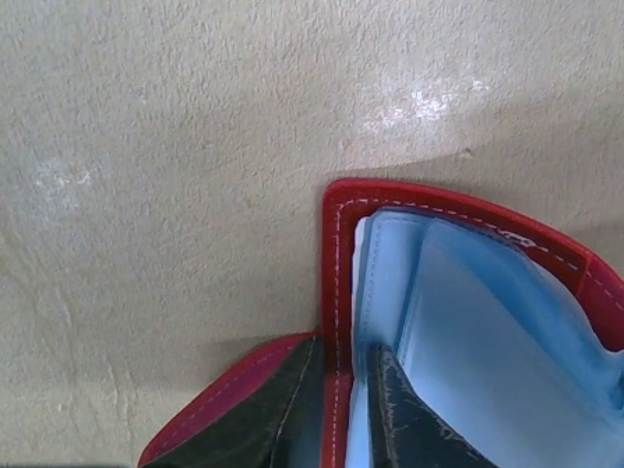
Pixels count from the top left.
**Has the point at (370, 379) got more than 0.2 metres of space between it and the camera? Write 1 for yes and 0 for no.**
0

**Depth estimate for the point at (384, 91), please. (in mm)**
Approx. 119 millimetres

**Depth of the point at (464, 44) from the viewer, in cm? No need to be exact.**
Approx. 12 centimetres

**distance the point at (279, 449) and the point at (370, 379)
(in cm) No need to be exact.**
Approx. 4 centimetres

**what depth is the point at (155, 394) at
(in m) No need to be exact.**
Approx. 0.16 metres

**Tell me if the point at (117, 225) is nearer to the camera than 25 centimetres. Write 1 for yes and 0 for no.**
1

